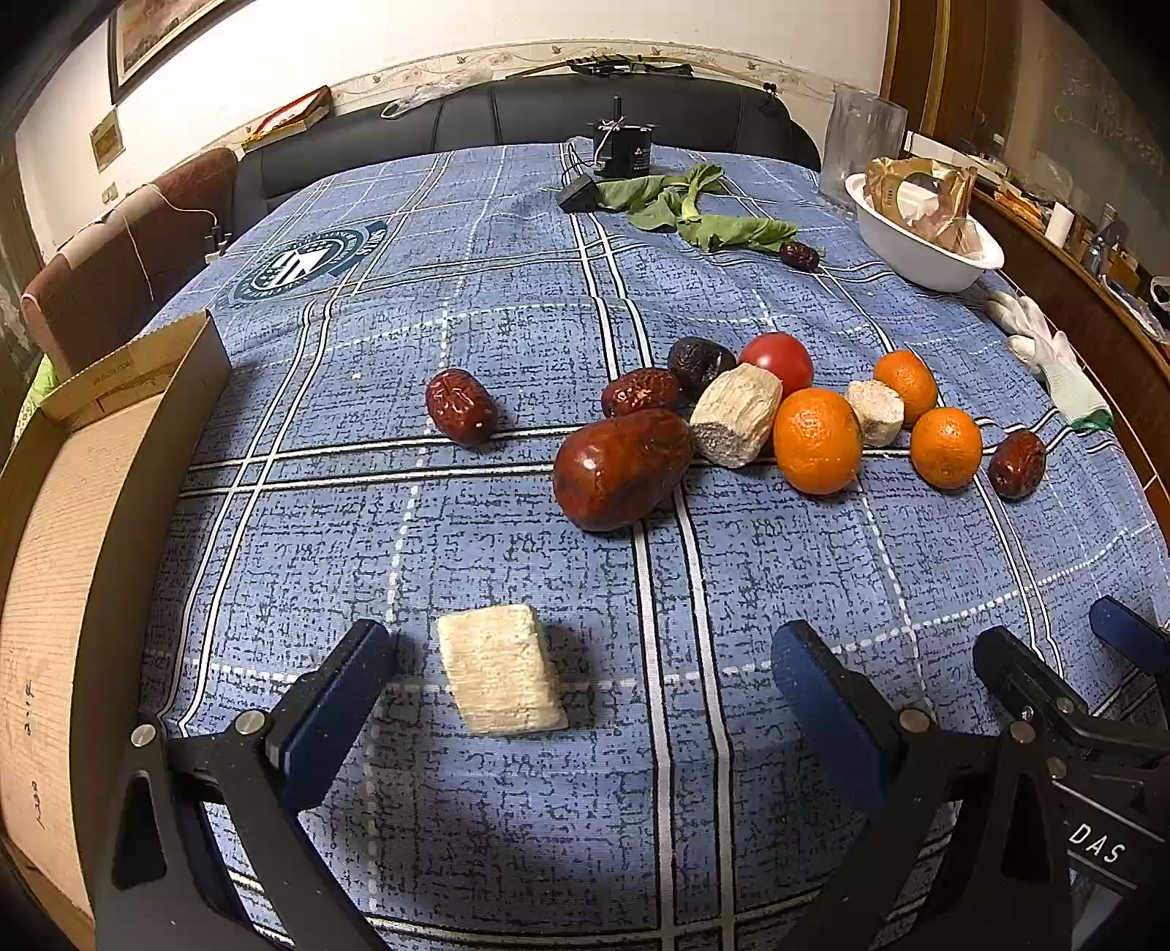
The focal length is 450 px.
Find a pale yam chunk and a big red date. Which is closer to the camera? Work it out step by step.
Pale yam chunk: at (502, 676), depth ~ 8.4 cm
Big red date: at (622, 468), depth ~ 11.9 cm
Depths: 8.4 < 11.9
Closer: pale yam chunk
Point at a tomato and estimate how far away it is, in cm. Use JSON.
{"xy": [776, 359], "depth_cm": 14.8}
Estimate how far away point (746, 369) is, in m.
0.14
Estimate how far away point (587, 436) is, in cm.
12.2
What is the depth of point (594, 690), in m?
0.11
